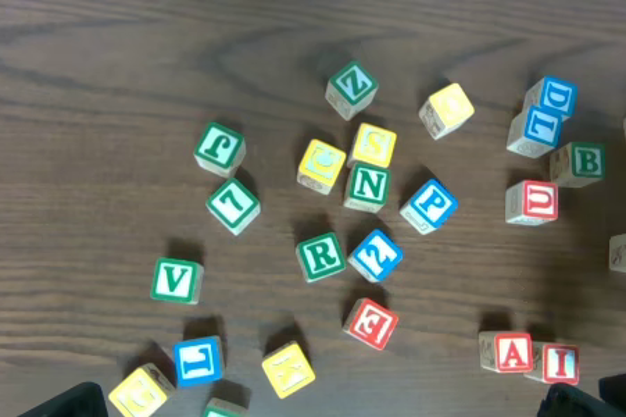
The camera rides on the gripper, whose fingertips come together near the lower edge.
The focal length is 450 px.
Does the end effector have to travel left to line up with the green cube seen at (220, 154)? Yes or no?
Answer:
Yes
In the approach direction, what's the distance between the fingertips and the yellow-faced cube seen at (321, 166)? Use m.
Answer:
Roughly 0.274 metres
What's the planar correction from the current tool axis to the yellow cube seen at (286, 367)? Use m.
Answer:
Left: 0.024 metres, down: 0.150 metres
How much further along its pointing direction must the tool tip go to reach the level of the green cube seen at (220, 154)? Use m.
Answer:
Roughly 0.270 metres
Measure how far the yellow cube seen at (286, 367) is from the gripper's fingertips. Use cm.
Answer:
Roughly 24.2 centimetres
